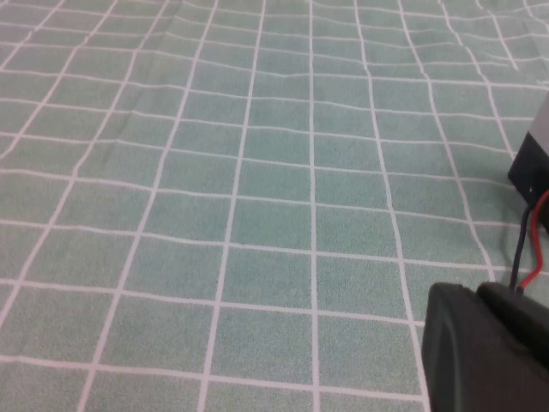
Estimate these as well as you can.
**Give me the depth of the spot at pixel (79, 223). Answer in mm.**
~293 mm

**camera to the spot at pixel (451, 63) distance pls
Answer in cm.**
~46.3 cm

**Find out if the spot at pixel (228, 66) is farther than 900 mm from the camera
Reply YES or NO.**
NO

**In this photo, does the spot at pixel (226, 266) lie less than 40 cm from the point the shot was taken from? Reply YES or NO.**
YES

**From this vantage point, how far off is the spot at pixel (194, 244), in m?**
~0.287 m

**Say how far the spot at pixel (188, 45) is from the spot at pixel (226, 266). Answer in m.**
~0.254 m

